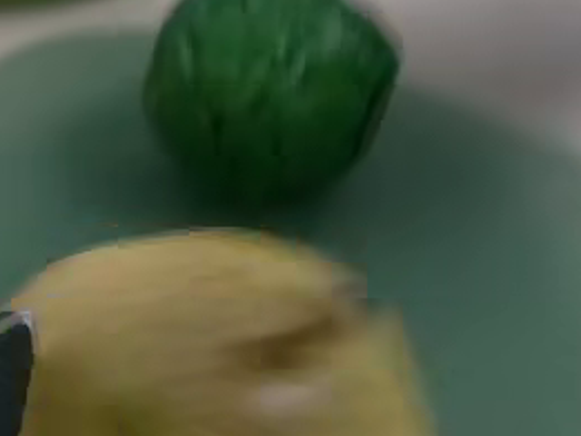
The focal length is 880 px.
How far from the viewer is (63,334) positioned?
10.9cm

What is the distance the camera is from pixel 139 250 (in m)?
0.122

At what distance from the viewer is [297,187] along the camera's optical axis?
213 millimetres

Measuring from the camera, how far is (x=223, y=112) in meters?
0.195

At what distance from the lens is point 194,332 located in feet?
0.357

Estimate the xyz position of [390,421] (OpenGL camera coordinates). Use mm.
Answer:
(13, -28, -118)

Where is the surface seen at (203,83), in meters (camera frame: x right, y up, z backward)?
(-0.019, 0.029, -0.194)

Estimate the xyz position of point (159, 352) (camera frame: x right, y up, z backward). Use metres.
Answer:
(-0.016, -0.016, -0.106)

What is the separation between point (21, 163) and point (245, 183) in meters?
0.062

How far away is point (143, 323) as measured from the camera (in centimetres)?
10.8

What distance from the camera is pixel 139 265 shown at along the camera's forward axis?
11.6cm

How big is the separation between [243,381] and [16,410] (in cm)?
2.8

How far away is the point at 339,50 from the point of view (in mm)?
201

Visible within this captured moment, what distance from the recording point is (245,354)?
10.9cm
